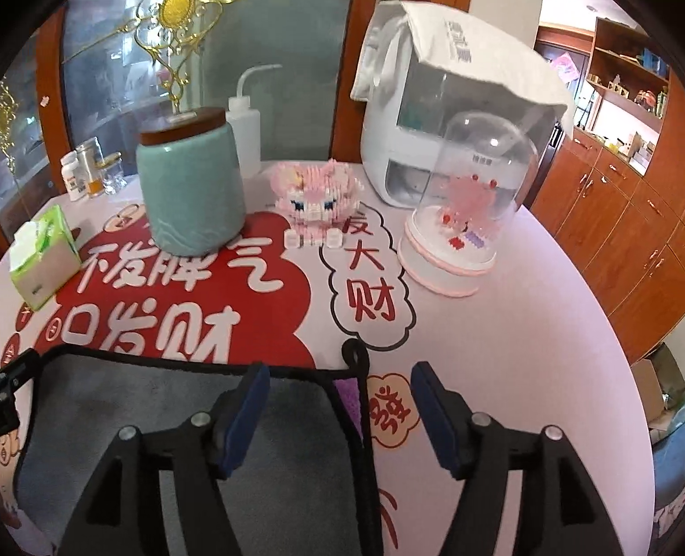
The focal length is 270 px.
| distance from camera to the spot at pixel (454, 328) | 23.1 centimeters |
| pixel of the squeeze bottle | (244, 124) |
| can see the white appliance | Yes |
